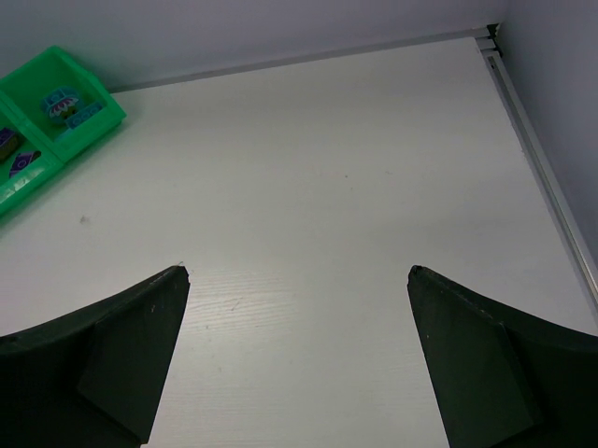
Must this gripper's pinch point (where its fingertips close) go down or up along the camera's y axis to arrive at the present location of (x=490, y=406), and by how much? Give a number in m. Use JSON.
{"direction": "down", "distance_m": 0.022}

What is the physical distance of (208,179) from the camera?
1.725ft

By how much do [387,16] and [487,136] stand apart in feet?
0.82

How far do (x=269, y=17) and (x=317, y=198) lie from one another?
305 millimetres

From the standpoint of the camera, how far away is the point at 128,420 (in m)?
0.10

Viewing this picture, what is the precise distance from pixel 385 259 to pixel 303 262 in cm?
9.8

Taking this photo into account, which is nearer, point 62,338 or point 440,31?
point 62,338

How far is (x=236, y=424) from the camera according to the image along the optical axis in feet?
1.24

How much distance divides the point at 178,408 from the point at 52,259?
280mm

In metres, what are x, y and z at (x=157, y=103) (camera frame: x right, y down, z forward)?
(-0.232, -0.200, 0.614)

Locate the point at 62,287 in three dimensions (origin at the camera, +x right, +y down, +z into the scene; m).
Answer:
(-0.309, 0.087, 0.482)

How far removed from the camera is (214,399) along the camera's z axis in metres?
0.39

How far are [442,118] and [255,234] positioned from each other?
30.7cm

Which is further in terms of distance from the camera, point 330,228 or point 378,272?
point 330,228

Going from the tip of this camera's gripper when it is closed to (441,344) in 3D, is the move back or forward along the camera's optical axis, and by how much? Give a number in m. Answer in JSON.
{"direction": "back", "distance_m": 0.036}

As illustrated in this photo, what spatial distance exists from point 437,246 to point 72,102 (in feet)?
2.02

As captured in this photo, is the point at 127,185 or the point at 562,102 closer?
the point at 562,102

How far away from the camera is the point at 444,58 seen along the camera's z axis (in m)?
0.56

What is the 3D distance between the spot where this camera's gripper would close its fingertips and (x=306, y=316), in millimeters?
283

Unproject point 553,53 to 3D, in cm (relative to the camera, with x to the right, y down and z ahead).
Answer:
(32.5, -21.3, 45.9)

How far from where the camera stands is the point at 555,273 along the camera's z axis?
0.40 m

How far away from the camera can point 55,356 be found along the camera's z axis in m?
0.07

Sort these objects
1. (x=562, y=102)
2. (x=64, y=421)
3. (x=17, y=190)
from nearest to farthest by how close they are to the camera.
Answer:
(x=64, y=421) → (x=562, y=102) → (x=17, y=190)

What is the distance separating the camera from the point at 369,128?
524 millimetres

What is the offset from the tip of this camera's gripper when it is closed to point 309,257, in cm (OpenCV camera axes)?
(1.7, 2.1, 30.1)

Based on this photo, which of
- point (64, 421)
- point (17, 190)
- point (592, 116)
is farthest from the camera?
point (17, 190)

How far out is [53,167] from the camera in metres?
0.54
